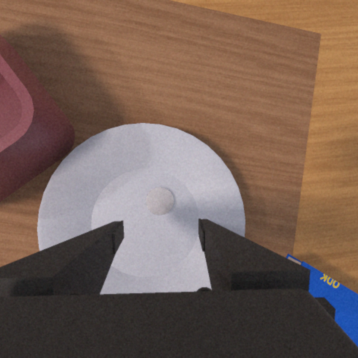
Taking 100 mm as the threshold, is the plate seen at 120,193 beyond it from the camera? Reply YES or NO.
YES.
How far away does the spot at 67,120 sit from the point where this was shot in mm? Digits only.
196
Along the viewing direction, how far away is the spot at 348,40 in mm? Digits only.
230
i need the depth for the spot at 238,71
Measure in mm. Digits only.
219
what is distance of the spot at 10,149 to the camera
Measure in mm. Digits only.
141
